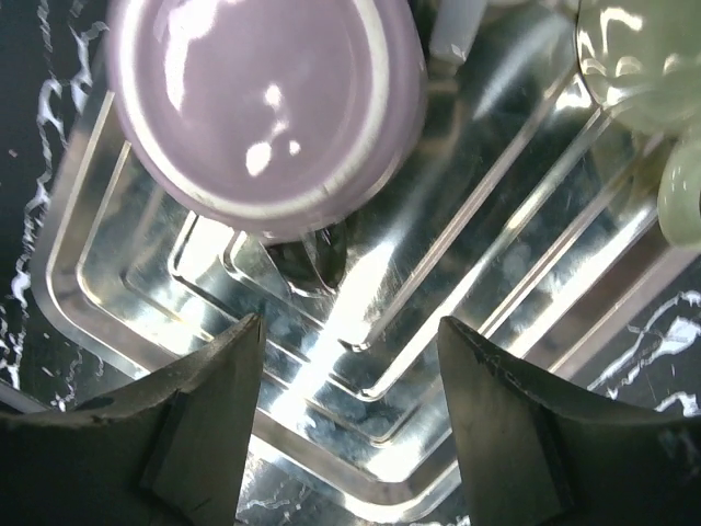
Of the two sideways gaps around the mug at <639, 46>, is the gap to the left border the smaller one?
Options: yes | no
no
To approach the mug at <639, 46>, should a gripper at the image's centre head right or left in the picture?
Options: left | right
right
